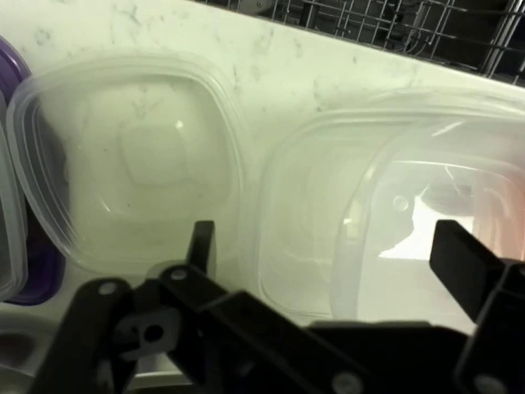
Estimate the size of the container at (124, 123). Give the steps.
Actual size: about 16.5 cm
Edges: (21, 183), (238, 142)
Size in pixels = sqrt((238 - 21)^2 + (183 - 142)^2) = 221 px
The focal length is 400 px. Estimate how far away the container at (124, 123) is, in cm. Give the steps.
Distance = focal length * actual size / size in pixels = 400 * 16.5 / 221 = 29.9 cm
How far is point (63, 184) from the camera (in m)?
0.346
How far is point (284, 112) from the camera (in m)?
0.315
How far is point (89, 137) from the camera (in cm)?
33.5
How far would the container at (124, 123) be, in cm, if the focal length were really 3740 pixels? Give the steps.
Distance = focal length * actual size / size in pixels = 3740 * 16.5 / 221 = 279.2 cm
